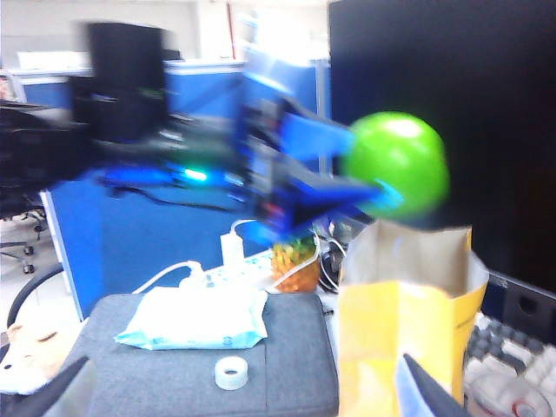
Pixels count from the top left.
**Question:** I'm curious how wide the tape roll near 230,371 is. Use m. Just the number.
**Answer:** 0.048

